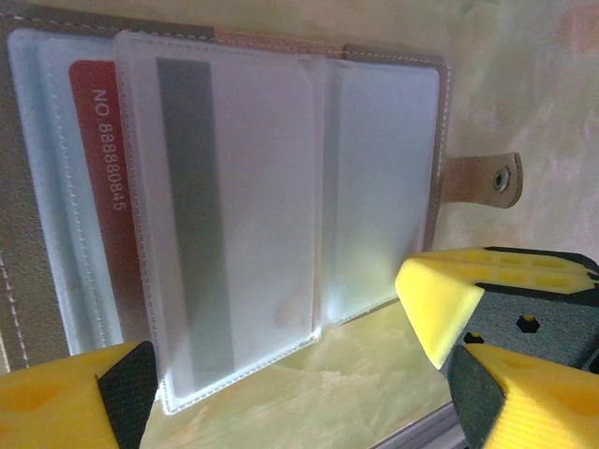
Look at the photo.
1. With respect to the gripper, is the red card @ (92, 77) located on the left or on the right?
Left
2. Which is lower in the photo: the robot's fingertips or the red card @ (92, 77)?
The robot's fingertips
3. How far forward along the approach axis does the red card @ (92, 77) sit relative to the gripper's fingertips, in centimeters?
1.3cm
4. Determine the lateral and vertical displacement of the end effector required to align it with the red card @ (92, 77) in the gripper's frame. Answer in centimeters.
4.5cm left, then 6.2cm up
